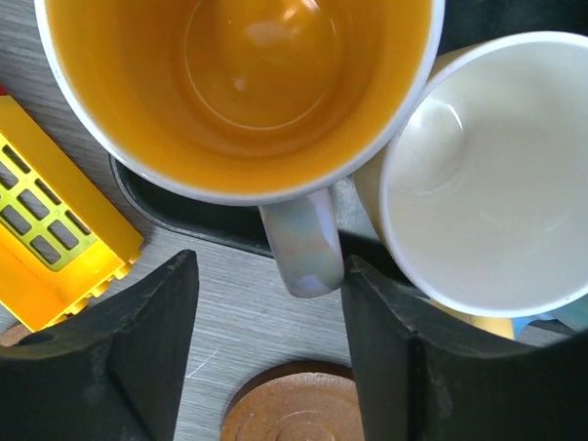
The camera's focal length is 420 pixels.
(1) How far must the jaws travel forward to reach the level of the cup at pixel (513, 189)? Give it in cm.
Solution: 2.7cm
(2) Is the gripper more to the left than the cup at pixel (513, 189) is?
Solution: yes
